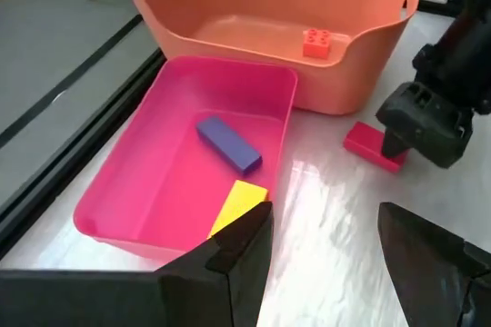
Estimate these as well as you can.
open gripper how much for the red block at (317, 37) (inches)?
About 1.3 inches across.

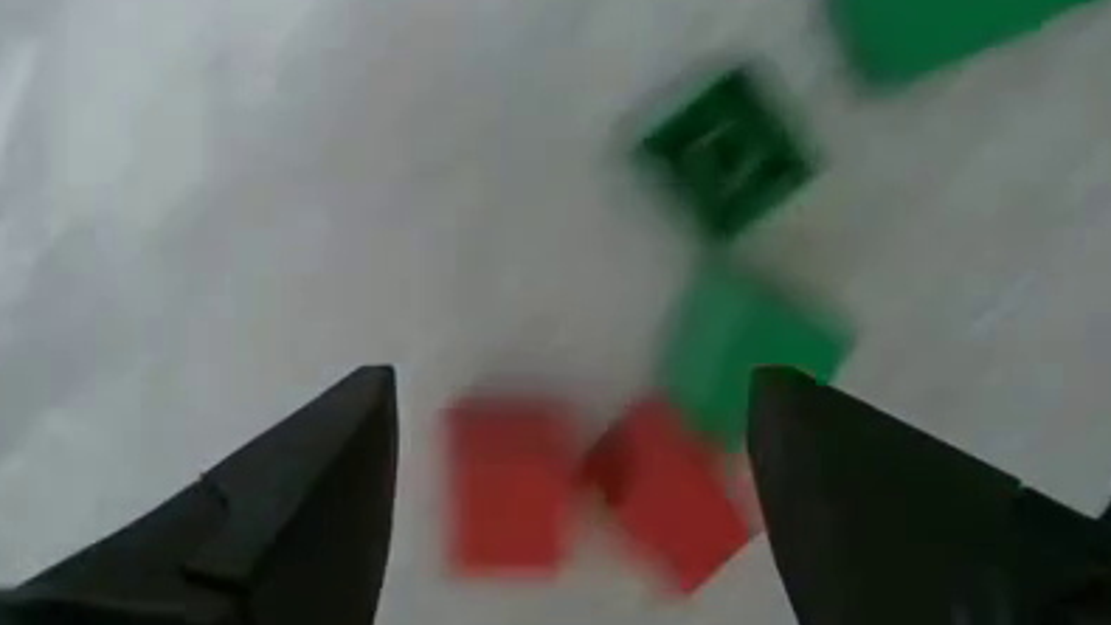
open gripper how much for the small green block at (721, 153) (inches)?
About 1.2 inches across.

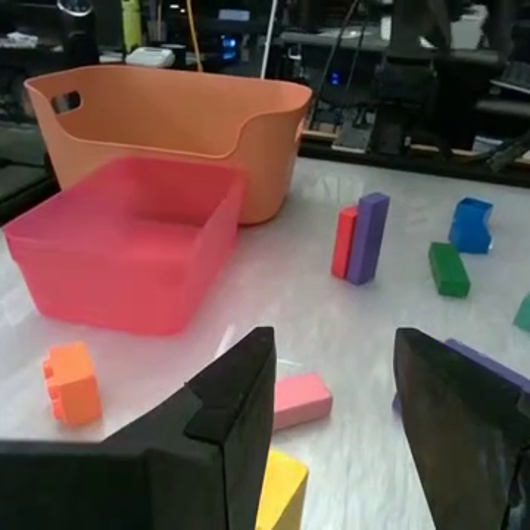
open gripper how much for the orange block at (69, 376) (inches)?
About 0.9 inches across.

